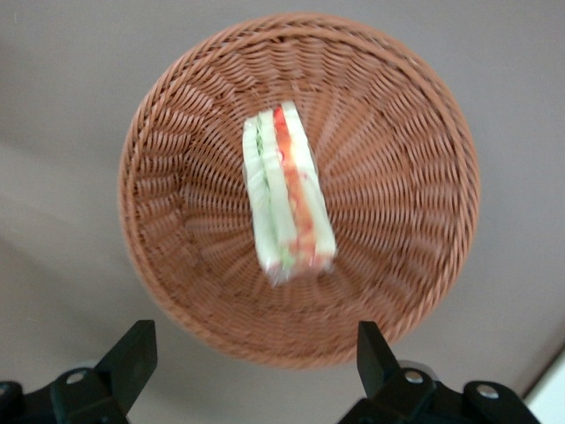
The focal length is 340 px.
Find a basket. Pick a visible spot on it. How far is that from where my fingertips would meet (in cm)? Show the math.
Where the fingertips would meet: pixel (259, 326), depth ≈ 16.3 cm
Basket: pixel (391, 141), depth ≈ 30.2 cm
Forward = object depth - fingertip depth = 30.2 - 16.3 = 13.9 cm
Right of the fingertips ≈ 10.6 cm
Down from the fingertips ≈ -11.9 cm
Total distance = √(forward² + right² + down²) = √(13.9² + 10.6² + (-11.9)²) = 21.1 cm
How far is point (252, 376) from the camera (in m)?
0.38
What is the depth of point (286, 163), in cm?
24.1
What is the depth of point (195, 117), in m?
0.30
